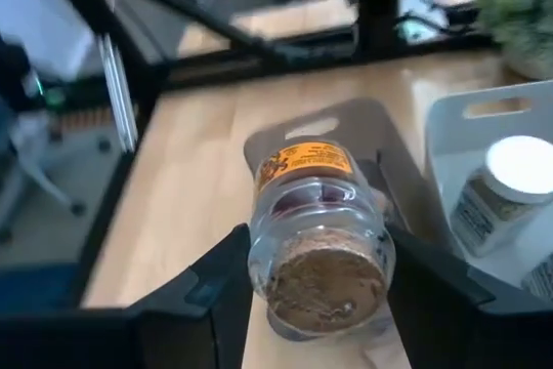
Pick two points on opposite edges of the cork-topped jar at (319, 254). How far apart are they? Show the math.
Real span ~ 5.8 cm
Opposite edges: (281, 149), (346, 328)
Apparent span = sqrt((346 - 281)**2 + (328 - 149)**2) = 190 px
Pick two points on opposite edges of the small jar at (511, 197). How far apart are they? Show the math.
Real span ~ 4.8 cm
Opposite edges: (481, 167), (531, 217)
Apparent span = sqrt((531 - 481)**2 + (217 - 167)**2) = 71 px
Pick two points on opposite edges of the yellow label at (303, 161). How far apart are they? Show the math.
Real span ~ 2.9 cm
Opposite edges: (260, 170), (345, 154)
Apparent span = sqrt((345 - 260)**2 + (170 - 154)**2) = 86 px
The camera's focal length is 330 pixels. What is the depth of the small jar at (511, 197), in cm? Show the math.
Depth = focal length * real span / apparent span = 330 * 4.8 / 71 = 22.3 cm
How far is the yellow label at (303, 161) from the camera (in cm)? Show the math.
Depth = focal length * real span / apparent span = 330 * 2.9 / 86 = 11.1 cm
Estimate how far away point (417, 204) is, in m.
0.325
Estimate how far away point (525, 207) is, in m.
0.215
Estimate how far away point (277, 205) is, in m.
0.096
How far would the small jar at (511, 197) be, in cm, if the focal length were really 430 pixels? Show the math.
Depth = focal length * real span / apparent span = 430 * 4.8 / 71 = 29.1 cm
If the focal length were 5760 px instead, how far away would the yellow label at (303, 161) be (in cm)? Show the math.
Depth = focal length * real span / apparent span = 5760 * 2.9 / 86 = 194.2 cm
